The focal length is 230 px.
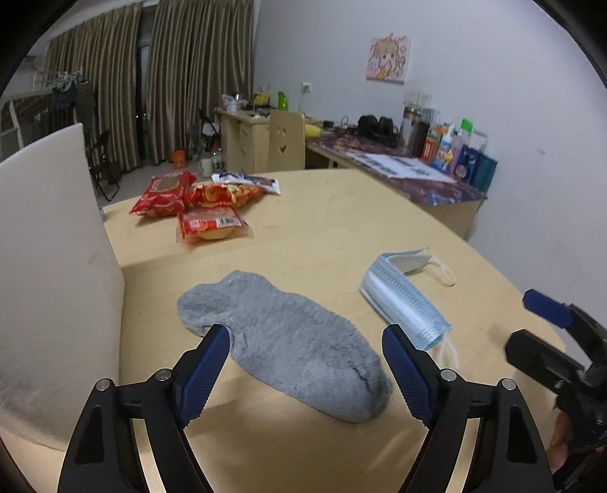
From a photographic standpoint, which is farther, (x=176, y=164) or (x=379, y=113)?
(x=176, y=164)

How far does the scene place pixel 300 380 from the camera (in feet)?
0.47

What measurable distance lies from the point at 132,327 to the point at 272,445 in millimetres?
144

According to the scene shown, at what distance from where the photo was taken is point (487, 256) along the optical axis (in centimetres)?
77.7

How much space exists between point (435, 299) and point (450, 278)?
54mm

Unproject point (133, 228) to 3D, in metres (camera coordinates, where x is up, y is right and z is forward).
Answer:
(0.048, -0.235, 0.254)

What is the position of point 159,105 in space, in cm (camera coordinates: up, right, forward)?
(210.7, -194.9, 212.3)

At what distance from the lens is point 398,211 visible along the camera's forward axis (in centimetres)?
37.3

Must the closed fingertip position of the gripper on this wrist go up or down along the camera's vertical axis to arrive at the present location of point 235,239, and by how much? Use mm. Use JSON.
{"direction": "up", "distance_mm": 63}

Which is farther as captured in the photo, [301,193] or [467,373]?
[301,193]

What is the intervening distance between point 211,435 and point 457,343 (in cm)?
21.5

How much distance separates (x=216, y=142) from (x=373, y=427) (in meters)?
2.90

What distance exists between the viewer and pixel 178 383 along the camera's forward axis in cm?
6.3

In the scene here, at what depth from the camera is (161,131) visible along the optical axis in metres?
2.38

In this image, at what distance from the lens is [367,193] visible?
414mm

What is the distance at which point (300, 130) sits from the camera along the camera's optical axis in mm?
703

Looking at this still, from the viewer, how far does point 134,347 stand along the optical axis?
139 millimetres

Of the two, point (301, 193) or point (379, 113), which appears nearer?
point (301, 193)

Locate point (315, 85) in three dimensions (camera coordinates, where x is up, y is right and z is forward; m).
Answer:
(1.405, 0.080, 1.444)

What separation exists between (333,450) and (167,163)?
357.0cm

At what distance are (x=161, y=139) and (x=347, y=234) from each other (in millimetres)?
3409

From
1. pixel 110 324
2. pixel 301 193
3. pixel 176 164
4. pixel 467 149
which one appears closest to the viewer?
pixel 110 324

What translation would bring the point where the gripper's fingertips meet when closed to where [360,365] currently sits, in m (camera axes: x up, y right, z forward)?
(-0.035, 0.038, 0.016)

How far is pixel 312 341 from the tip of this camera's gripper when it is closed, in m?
0.04

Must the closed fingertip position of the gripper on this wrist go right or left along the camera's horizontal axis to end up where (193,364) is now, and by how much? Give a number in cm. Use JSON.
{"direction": "left", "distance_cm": 4.2}

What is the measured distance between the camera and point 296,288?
8.31 inches

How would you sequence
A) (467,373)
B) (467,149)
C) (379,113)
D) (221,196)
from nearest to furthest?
1. (467,373)
2. (221,196)
3. (467,149)
4. (379,113)
